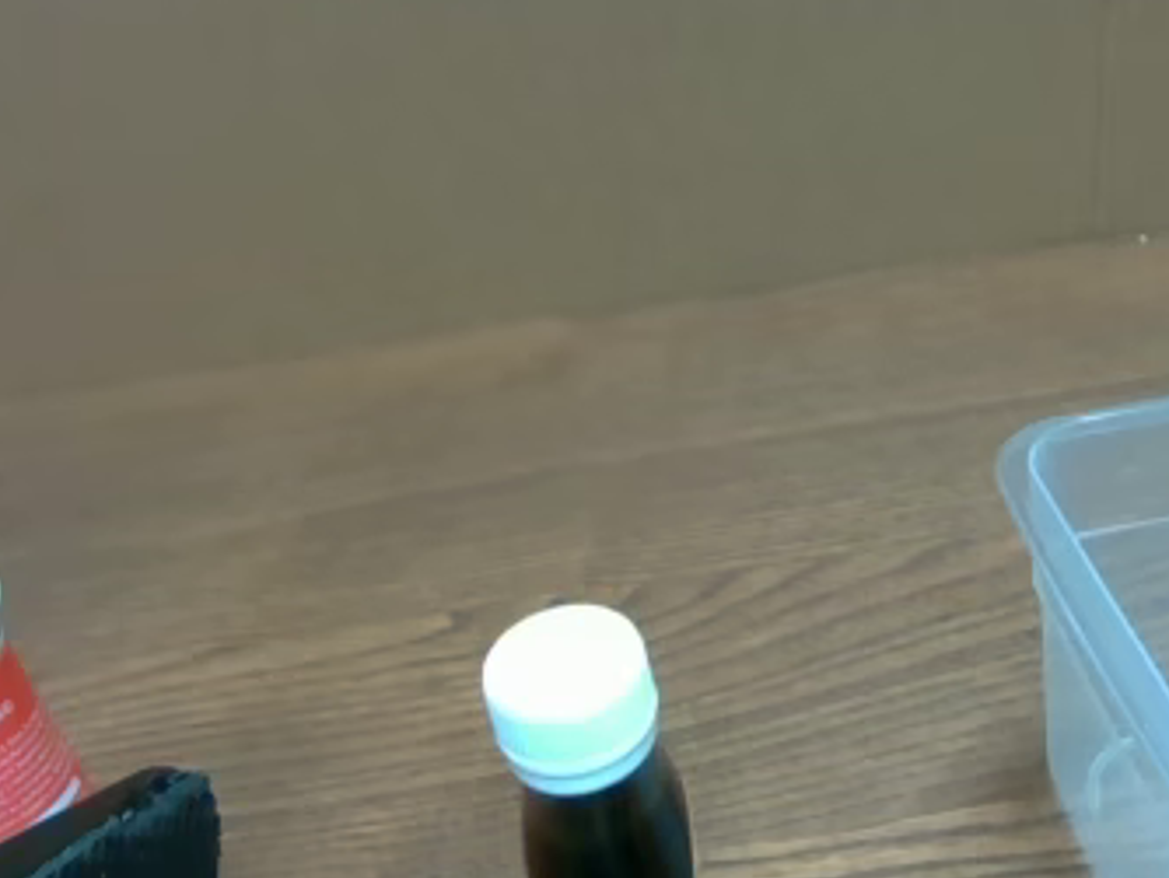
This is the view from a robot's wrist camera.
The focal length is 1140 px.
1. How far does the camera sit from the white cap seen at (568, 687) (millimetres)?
183
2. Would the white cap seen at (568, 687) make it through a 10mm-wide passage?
nope
